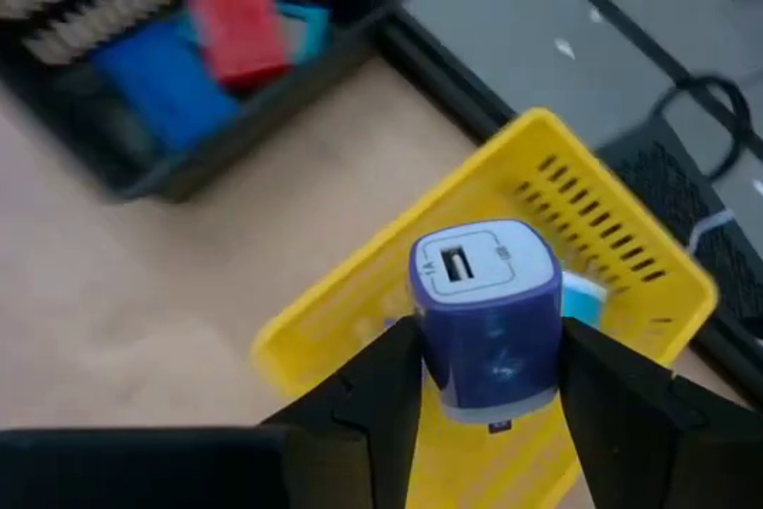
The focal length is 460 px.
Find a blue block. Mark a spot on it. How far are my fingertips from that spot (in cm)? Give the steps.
Where the fingertips would meet: at (486, 334), depth ≈ 10.9 cm
Blue block: at (167, 82), depth ≈ 20.9 cm
Forward = object depth - fingertip depth = 20.9 - 10.9 = 10.0 cm
Right of the fingertips ≈ -13.7 cm
Down from the fingertips ≈ -9.9 cm
Straight-line distance = sqrt(forward^2 + right^2 + down^2) = sqrt(10.0^2 + (-13.7)^2 + (-9.9)^2) = 19.6 cm
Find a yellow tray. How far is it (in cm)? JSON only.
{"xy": [611, 233], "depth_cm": 21.2}
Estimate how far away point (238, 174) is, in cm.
22.5
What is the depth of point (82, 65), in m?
0.210
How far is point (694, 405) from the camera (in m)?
0.065
